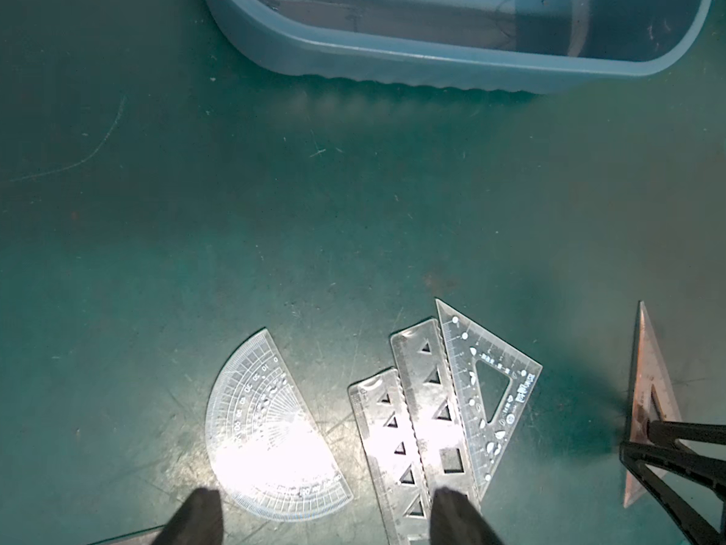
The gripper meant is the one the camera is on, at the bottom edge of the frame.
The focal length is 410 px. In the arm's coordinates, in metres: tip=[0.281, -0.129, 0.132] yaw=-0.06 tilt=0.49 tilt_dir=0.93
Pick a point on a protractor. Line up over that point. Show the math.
Protractor: pixel (268, 435)
Spot straight below the gripper: (261, 373)
Offset right in the picture: about 0.003 m
Offset up in the picture: about -0.032 m
Picture right, in the arm's axes = (cos(yaw), sin(yaw)) = (cos(-0.06), sin(-0.06)) = (0.998, -0.060)
Picture up, in the arm's axes = (-sin(yaw), cos(yaw)) = (0.060, 0.998)
Move = offset right * picture right + offset up * picture up = 0.003 * (0.998, -0.060) + (-0.032) * (0.060, 0.998) = (0.001, -0.032) m
New position = tip + move = (0.281, -0.129) + (0.001, -0.032) = (0.282, -0.161) m
Length of the move = sqrt(0.001^2 + (-0.032)^2) = 0.032 m
Lined up already (within 0.02 m)? 0.032 >= 0.02, so no
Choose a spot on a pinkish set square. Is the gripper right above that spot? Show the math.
Pinkish set square: pixel (646, 384)
Spot straight below the gripper: (261, 373)
Offset right in the picture: about 0.268 m
Offset up in the picture: about -0.029 m
Picture right, in the arm's axes = (cos(yaw), sin(yaw)) = (cos(-0.06), sin(-0.06)) = (0.998, -0.060)
Picture up, in the arm's axes = (-sin(yaw), cos(yaw)) = (0.060, 0.998)
Move = offset right * picture right + offset up * picture up = 0.268 * (0.998, -0.060) + (-0.029) * (0.060, 0.998) = (0.266, -0.045) m
New position = tip + move = (0.281, -0.129) + (0.266, -0.045) = (0.547, -0.174) m
Length of the move = sqrt(0.266^2 + (-0.045)^2) = 0.270 m
Lined up (within 0.02 m)? 0.270 >= 0.02, so no
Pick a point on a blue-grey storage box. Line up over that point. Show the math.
Blue-grey storage box: pixel (446, 67)
Spot straight below the gripper: (261, 373)
Offset right in the picture: about 0.069 m
Offset up in the picture: about 0.128 m
Picture right, in the arm's axes = (cos(yaw), sin(yaw)) = (cos(-0.06), sin(-0.06)) = (0.998, -0.060)
Picture up, in the arm's axes = (-sin(yaw), cos(yaw)) = (0.060, 0.998)
Move = offset right * picture right + offset up * picture up = 0.069 * (0.998, -0.060) + 0.128 * (0.060, 0.998) = (0.077, 0.124) m
New position = tip + move = (0.281, -0.129) + (0.077, 0.124) = (0.358, -0.005) m
Length of the move = sqrt(0.077^2 + 0.124^2) = 0.146 m
Lined up already (within 0.02 m)? 0.146 >= 0.02, so no
